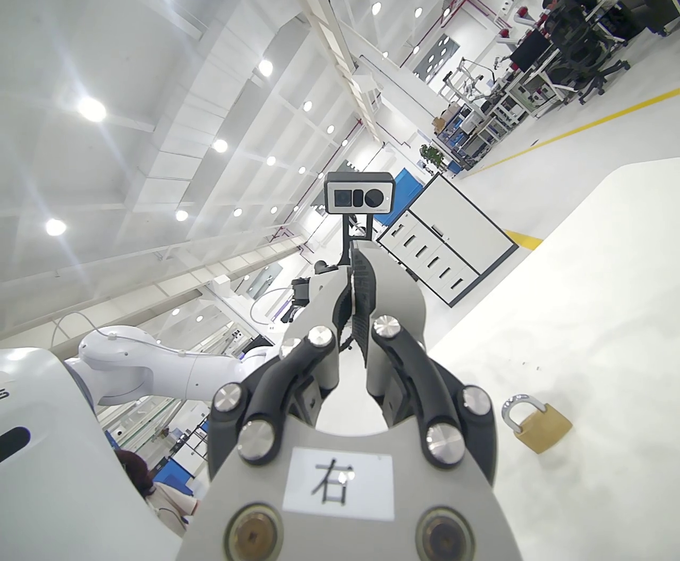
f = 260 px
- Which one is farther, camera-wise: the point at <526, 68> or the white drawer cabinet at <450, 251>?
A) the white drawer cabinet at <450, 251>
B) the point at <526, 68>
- B)
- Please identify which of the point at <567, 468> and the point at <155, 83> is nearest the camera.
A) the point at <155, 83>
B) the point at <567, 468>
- B)
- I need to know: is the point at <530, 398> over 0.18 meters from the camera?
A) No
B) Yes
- B)
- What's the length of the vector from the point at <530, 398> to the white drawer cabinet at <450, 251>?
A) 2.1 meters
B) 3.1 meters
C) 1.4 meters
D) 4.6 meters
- A)
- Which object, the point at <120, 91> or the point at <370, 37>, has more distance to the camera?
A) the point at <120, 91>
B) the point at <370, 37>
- B)
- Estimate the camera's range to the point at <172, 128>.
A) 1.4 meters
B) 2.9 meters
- B)
